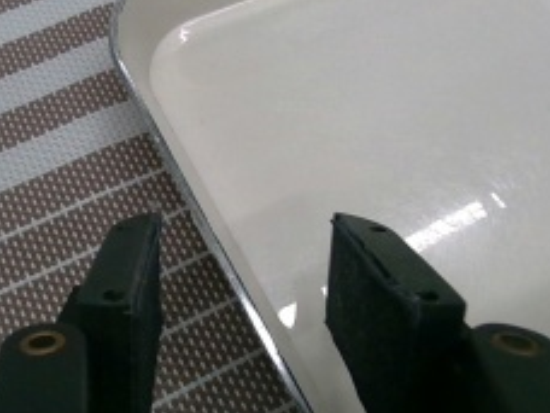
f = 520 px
[request] Calculate the distance from point 459,51 to point 493,153. (Unit: m)
[reply] 0.034
[request] Calculate the distance from point 237,392 to point 3,300. (Unit: m)
[reply] 0.056
[request] Calculate the distance from point 138,322 to point 387,8. (Unit: m)
[reply] 0.132
[request] I'm trying to figure out if point 138,322 or point 459,51 is closer to the camera. Which?
[reply] point 138,322
